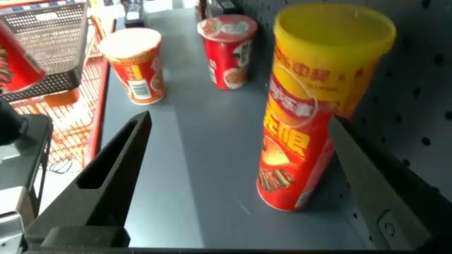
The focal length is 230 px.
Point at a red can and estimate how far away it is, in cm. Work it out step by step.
Pixel: (227, 31)
Endpoints: (224, 15), (243, 84)
Size in pixels = sqrt((243 - 224)**2 + (84 - 15)**2) = 72 px
Actual size ~ 12.6 cm
Distance = focal length * actual size / size in pixels = 230 * 12.6 / 72 = 40.2 cm
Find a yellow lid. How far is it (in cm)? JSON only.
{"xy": [344, 32], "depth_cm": 15.5}
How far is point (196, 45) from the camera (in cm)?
57.2
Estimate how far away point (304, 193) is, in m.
0.251
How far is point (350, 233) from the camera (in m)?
0.268
